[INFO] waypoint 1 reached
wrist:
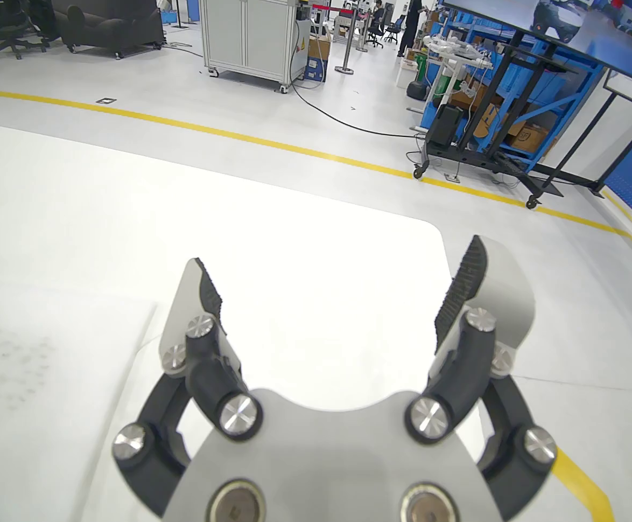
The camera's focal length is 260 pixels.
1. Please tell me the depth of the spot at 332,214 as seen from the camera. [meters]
0.42
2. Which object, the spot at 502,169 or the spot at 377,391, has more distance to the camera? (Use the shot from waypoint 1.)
spot at 502,169
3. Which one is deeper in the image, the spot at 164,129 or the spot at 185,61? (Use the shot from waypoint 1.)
spot at 185,61
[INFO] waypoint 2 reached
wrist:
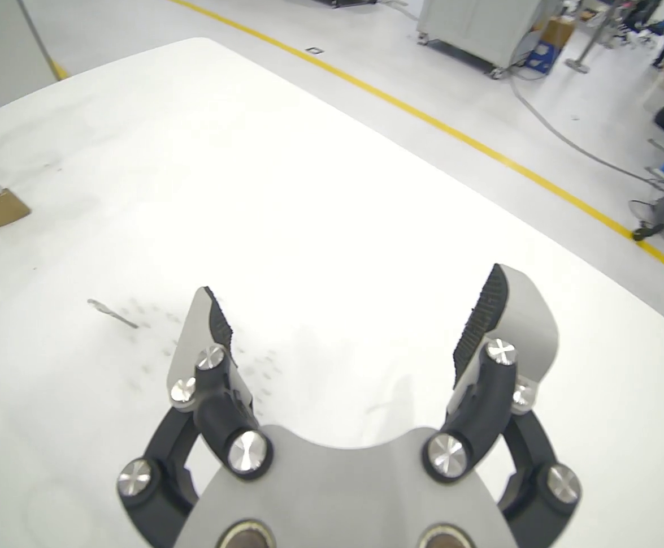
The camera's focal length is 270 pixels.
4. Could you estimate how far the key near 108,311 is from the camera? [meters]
0.22
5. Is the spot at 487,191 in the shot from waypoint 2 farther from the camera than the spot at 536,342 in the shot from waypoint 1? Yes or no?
yes
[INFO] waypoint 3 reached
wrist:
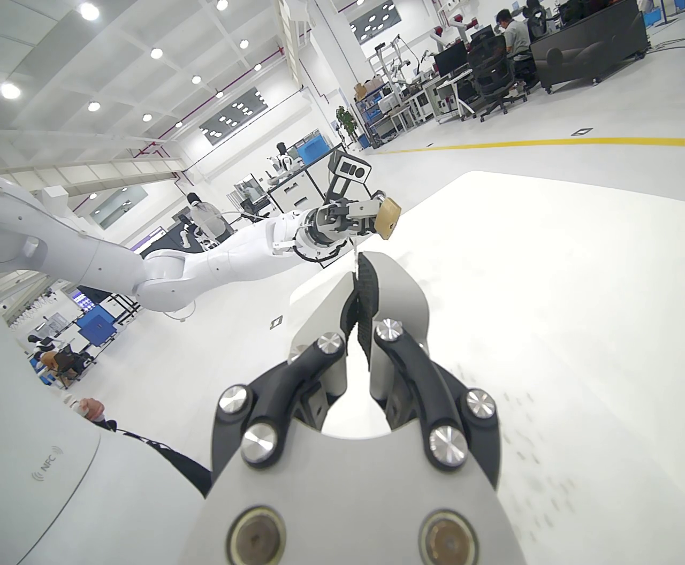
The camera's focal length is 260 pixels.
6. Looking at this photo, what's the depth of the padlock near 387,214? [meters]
0.35
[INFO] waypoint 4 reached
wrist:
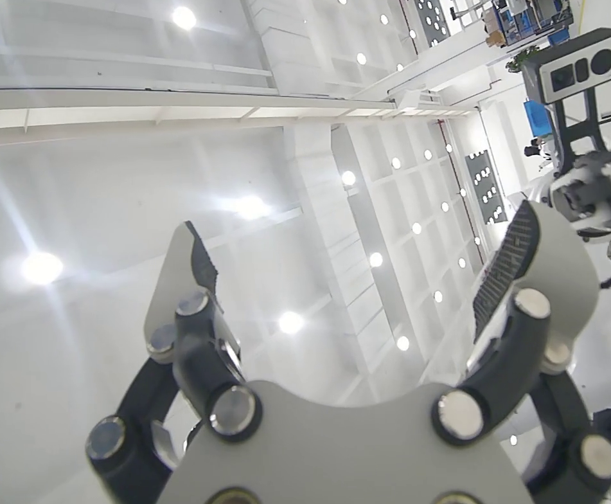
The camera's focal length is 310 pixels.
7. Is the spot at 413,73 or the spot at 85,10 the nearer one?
spot at 85,10
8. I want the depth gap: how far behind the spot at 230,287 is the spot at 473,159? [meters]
2.66
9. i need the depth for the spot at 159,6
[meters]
4.60
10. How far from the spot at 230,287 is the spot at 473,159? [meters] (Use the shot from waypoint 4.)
7.16
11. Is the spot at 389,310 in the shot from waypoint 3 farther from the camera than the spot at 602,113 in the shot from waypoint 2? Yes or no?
no
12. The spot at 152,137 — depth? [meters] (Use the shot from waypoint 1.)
1.77
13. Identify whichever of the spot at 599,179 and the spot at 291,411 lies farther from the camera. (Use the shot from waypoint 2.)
spot at 599,179
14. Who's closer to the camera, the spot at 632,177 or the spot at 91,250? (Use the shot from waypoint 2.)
spot at 91,250
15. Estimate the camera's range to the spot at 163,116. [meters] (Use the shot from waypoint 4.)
4.29
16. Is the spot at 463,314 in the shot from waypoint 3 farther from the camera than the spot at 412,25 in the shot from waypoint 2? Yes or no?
no
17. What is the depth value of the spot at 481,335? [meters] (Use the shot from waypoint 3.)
0.29
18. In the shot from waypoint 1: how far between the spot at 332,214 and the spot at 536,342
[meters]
1.27
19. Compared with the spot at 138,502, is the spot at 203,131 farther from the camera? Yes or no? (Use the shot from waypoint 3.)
yes
